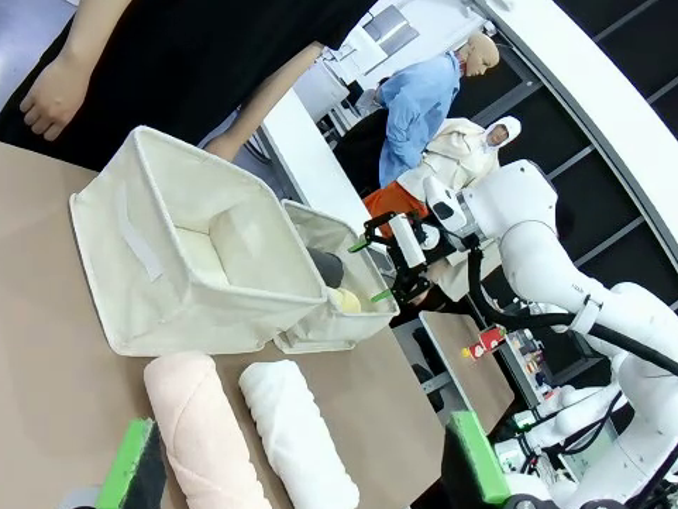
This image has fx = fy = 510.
<question>Looking at this photo, what's the depth of the pale pink towel at pixel (210,456)? A rough figure will do.</question>
<answer>43 cm</answer>
<question>Looking at this photo, what's the depth of the spot at (66,189)? A rough figure will do.</question>
<answer>56 cm</answer>
<question>Looking at this photo, what's the depth of the white towel at pixel (298,440)? A rough figure will do.</question>
<answer>56 cm</answer>
<question>Looking at this photo, what's the depth of the spot at (374,275)? A rough figure will do.</question>
<answer>101 cm</answer>
